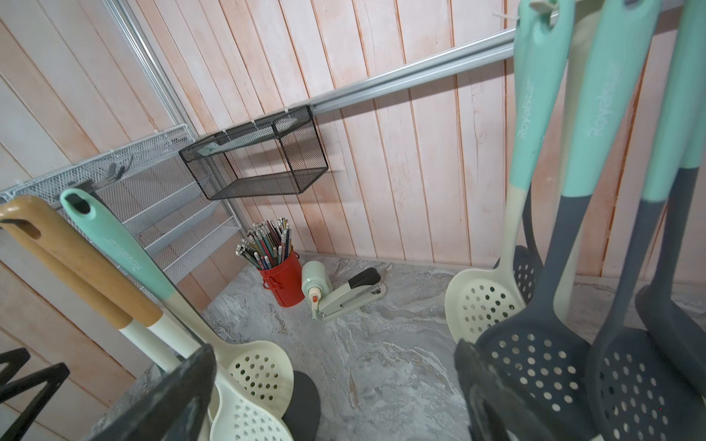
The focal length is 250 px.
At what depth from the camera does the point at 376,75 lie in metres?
0.421

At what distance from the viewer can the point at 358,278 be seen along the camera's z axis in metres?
0.525

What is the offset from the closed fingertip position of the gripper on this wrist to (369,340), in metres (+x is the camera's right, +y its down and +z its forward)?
(0.057, 0.168, 0.372)

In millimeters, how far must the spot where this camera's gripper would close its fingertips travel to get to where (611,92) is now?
179

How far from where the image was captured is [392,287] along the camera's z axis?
21.78 inches

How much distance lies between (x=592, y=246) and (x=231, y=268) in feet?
2.909

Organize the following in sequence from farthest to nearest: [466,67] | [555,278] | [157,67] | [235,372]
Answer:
[157,67], [466,67], [235,372], [555,278]

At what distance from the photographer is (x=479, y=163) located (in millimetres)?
440

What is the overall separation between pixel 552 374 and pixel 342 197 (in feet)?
1.595

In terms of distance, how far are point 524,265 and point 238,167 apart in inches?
28.62

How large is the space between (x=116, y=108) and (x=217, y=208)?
13.01 inches

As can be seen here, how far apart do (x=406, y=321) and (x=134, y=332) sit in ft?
1.350

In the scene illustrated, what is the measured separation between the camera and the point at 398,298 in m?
0.520

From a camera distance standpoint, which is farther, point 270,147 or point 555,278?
point 270,147

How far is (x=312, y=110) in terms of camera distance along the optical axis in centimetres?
50.0

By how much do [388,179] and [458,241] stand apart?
0.199 metres

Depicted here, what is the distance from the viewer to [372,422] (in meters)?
0.361

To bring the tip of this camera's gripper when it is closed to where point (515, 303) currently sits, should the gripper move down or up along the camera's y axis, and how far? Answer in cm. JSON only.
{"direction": "down", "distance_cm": 3.5}

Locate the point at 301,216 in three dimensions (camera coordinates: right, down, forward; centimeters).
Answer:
(-11.4, -0.3, 75.1)

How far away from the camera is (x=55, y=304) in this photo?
540 mm

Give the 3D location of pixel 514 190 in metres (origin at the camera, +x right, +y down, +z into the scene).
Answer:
(0.135, -0.020, 0.189)

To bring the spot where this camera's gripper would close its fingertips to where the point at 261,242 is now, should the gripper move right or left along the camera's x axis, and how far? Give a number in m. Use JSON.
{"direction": "left", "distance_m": 0.174}

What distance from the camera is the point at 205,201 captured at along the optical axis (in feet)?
2.400

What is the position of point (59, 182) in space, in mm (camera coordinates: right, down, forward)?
(-530, -61, 467)

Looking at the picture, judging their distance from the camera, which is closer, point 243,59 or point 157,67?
point 243,59

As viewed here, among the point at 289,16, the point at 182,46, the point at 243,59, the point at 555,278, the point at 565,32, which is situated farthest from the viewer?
the point at 182,46
